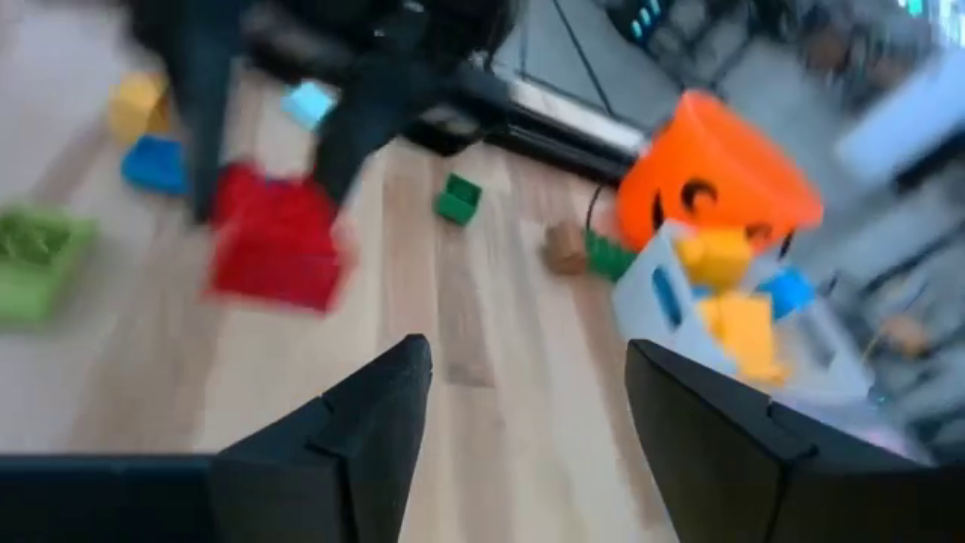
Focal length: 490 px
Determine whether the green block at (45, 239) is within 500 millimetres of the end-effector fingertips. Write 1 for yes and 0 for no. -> 1
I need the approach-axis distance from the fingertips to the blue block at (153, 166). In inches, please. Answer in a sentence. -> The axial distance from the jaws to the blue block at (153, 166) is 8.0 inches.
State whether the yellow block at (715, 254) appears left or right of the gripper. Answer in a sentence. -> Relative to the end effector, the yellow block at (715, 254) falls on the right.
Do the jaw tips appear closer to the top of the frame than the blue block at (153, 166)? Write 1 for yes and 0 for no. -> 0.
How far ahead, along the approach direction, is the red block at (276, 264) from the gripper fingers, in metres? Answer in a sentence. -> The remaining forward travel before the fingers are even with the red block at (276, 264) is 0.027 metres.
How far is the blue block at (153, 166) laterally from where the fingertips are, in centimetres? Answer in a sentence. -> Lining my fingers up with the blue block at (153, 166) takes a sideways move of 21.2 centimetres left.
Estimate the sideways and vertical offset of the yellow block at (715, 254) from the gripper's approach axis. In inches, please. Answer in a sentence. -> In the end effector's frame, pointing the fingers straight at the yellow block at (715, 254) calls for a shift of 7.3 inches right and 2.9 inches down.
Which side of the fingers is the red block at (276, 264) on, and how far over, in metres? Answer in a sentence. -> Taken left-right from the claw, the red block at (276, 264) is located 0.066 metres left.
